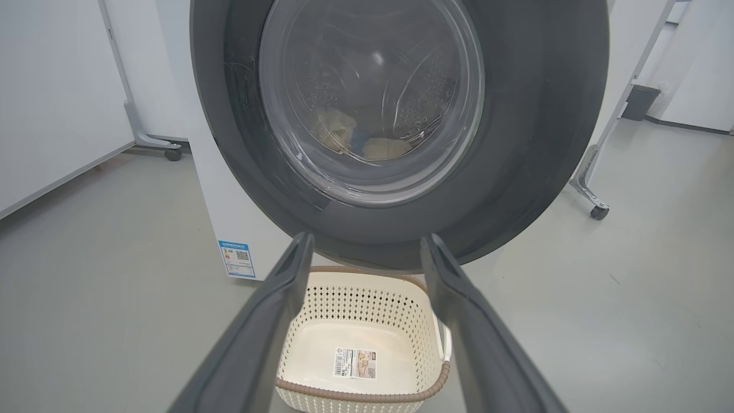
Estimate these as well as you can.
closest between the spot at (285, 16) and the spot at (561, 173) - The spot at (561, 173).
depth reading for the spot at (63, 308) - 23.1 in.
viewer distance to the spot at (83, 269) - 26.9 in.
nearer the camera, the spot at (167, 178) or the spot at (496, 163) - The spot at (496, 163).
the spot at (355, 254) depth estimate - 17.2 in.
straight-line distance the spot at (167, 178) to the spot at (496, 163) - 48.2 in.
